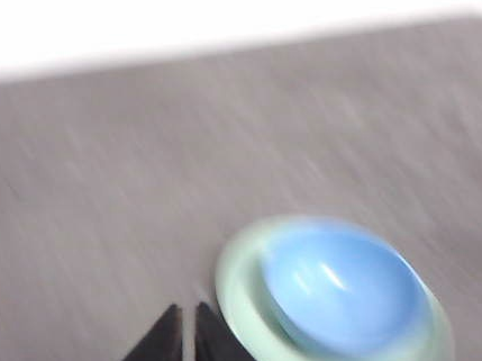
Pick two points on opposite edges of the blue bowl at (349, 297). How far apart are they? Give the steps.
Real size ~ 12.7 cm
Edges: (277, 317), (400, 256)
Apparent size = sqrt((400 - 277)**2 + (317 - 256)**2) = 137 px
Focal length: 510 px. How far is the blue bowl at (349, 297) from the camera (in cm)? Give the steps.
Distance = focal length * real size / apparent size = 510 * 12.7 / 137 = 47.3 cm
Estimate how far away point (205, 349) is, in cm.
9.8
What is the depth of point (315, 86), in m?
0.828
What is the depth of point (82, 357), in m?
0.434
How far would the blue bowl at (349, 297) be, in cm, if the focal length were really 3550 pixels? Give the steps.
Distance = focal length * real size / apparent size = 3550 * 12.7 / 137 = 329.1 cm
